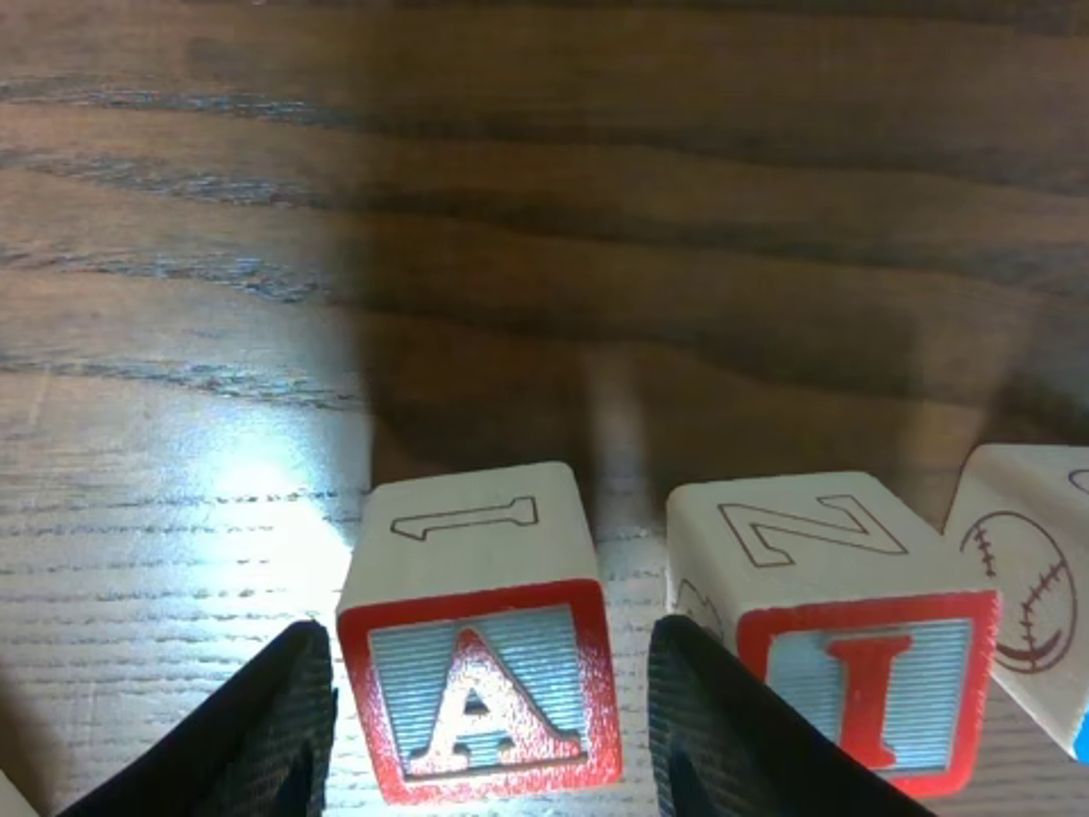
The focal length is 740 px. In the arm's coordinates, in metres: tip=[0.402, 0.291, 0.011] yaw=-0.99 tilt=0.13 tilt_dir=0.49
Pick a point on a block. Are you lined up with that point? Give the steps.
Block: pixel (470, 613)
Spot straight below the gripper: (479, 675)
Offset right in the picture ≈ -0.001 m
Offset up in the picture ≈ 0.017 m
Picture right, in the arm's axes = (cos(yaw), sin(yaw)) = (cos(-0.99), sin(-0.99)) = (0.549, -0.836)
Picture up, in the arm's axes = (-sin(yaw), cos(yaw)) = (0.836, 0.549)
Move = offset right × picture right + offset up × picture up = -0.001 × (0.549, -0.836) + 0.017 × (0.836, 0.549) = (0.014, 0.010) m
Target = tip + move = (0.402, 0.291) + (0.014, 0.010) = (0.416, 0.301) m
Distance to move = √(0.014² + 0.010²) = 0.017 m
Lined up (within 0.02 m)? 0.017 < 0.02, so yes
